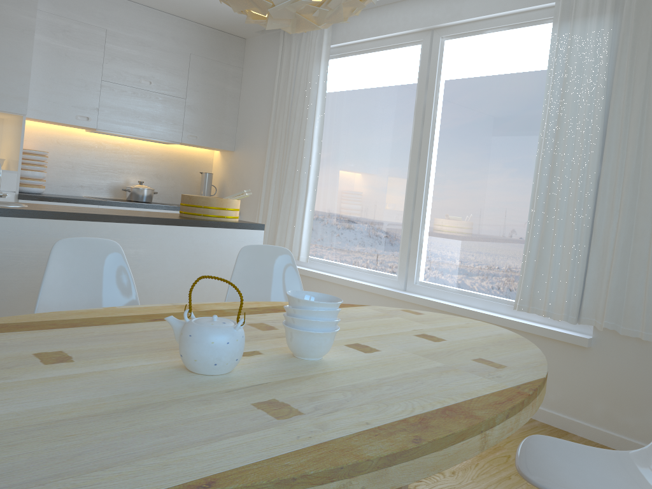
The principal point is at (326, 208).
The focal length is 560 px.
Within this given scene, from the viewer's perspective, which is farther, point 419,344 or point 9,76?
point 9,76

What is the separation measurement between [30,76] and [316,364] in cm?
385

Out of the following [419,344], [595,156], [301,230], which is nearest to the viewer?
[419,344]

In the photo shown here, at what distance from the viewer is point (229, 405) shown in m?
1.07

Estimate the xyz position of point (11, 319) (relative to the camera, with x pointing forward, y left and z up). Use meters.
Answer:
(1.52, 0.85, -0.30)

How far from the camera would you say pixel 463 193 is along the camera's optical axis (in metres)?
3.85

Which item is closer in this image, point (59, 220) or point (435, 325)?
point (435, 325)

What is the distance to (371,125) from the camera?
4522 mm

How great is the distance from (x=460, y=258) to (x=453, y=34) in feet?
5.16

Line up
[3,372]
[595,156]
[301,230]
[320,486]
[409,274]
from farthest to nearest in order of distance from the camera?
[301,230]
[409,274]
[595,156]
[3,372]
[320,486]

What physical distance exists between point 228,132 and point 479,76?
277 centimetres

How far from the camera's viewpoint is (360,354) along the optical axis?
154cm

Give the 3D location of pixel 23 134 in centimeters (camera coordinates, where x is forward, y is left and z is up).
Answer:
(427, 229, 57)

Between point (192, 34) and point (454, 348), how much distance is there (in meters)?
4.49

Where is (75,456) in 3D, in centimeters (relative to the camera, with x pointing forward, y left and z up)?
(82, 36, -36)

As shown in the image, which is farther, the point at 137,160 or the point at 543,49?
the point at 137,160

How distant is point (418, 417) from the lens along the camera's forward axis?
112 centimetres

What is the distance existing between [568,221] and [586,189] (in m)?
0.20

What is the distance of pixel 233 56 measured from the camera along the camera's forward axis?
567 centimetres

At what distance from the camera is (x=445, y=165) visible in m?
3.98

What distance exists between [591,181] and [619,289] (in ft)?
1.91

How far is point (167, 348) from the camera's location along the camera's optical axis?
1410mm

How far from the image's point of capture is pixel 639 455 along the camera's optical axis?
166 centimetres
